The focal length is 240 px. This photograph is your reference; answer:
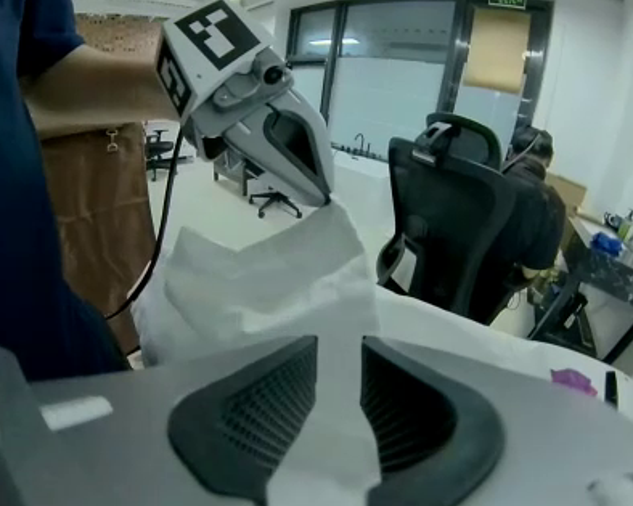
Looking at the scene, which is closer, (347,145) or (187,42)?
(187,42)

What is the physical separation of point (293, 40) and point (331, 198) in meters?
4.26

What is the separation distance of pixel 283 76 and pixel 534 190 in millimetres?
856

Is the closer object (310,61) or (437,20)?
(437,20)

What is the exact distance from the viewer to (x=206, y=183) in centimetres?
306.1

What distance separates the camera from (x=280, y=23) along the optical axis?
2.71m

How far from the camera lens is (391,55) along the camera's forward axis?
2.19 m

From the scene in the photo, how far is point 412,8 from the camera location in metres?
1.78

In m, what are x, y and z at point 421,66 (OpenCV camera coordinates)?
(1.121, -2.022, 2.022)

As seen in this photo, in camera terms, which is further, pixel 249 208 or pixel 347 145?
pixel 347 145

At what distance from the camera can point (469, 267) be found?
2.196ft

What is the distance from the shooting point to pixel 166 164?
3.29 metres

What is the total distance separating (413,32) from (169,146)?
11.787 ft

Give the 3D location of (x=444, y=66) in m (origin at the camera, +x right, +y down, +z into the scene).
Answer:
(1.309, -1.930, 1.867)

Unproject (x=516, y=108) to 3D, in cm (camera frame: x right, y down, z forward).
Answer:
(192.8, -136.4, 162.4)

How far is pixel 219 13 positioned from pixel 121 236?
0.83 metres

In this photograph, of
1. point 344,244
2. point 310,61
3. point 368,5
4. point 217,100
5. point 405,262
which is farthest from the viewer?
point 310,61

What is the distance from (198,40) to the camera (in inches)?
4.91

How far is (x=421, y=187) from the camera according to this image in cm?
74.6

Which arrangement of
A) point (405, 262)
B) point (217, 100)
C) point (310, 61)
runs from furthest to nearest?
point (310, 61) → point (405, 262) → point (217, 100)

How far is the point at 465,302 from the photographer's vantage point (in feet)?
2.46

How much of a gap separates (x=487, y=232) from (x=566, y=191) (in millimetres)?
1775

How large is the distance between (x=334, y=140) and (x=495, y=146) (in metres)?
2.95
